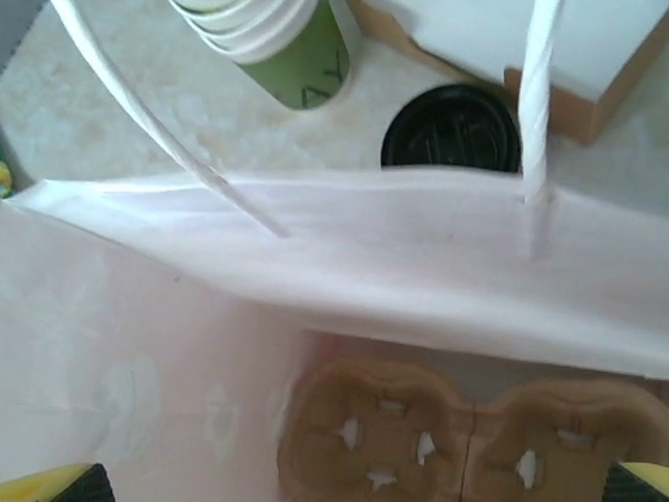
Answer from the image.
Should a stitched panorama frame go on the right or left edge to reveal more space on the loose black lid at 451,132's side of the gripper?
right
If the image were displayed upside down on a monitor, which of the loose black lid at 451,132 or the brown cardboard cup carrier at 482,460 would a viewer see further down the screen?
the loose black lid
